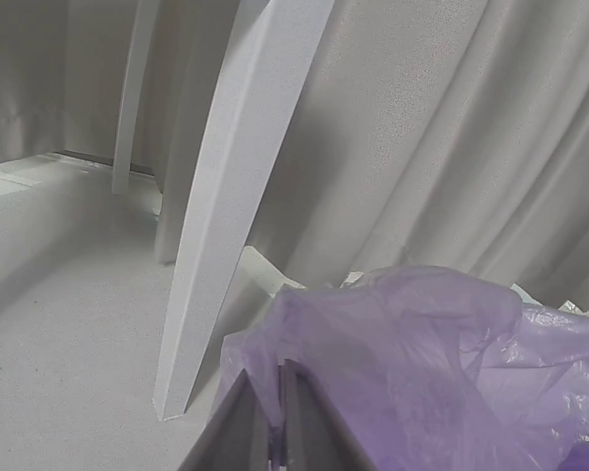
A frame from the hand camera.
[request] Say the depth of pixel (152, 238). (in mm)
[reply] 465
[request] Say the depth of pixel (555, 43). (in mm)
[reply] 272
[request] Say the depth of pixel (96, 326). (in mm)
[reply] 335
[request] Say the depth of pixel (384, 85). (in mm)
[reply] 321
